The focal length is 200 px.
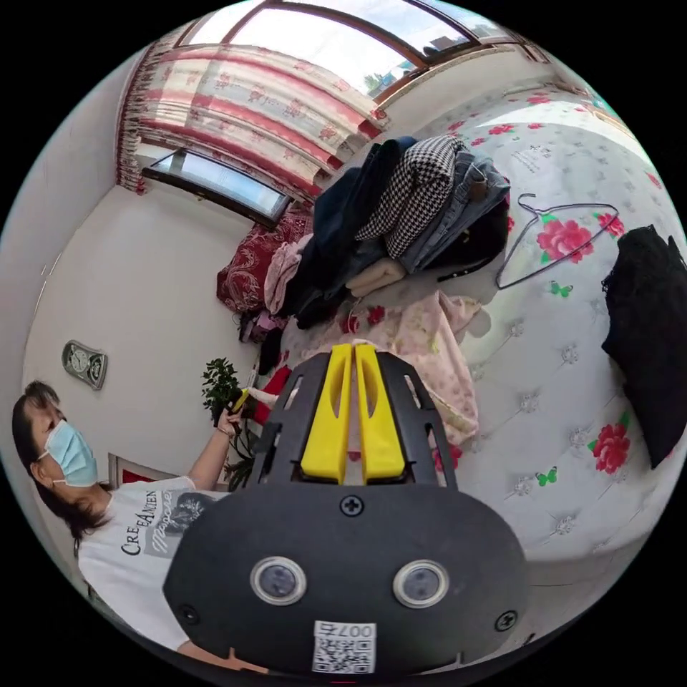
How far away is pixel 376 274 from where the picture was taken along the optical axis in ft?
2.061

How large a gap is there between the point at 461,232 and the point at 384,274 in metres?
0.293

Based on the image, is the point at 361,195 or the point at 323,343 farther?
the point at 323,343

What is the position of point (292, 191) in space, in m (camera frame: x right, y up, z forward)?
(-0.455, 1.347, 1.361)

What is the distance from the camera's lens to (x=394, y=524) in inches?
1.55

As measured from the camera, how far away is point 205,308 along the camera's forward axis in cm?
144.5

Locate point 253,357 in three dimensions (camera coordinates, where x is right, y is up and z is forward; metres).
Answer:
(-0.816, -0.061, 1.671)

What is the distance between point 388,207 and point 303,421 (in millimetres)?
493

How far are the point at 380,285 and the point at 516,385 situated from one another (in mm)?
531

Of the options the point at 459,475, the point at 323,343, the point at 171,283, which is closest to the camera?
the point at 459,475

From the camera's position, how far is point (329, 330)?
0.907m

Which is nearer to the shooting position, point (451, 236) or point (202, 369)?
point (451, 236)

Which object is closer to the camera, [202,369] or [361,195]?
[361,195]

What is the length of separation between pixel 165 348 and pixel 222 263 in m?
0.908

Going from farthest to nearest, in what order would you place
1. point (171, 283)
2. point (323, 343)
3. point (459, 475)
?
point (171, 283)
point (323, 343)
point (459, 475)

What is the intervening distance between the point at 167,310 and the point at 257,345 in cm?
85.1

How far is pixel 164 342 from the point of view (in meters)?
1.192

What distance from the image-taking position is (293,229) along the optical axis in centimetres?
152.0

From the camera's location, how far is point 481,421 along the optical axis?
1.046ft

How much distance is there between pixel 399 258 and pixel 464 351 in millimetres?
294

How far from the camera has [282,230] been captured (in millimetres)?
1480

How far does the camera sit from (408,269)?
1.635 ft

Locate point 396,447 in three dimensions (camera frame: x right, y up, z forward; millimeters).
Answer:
(18, -34, 65)
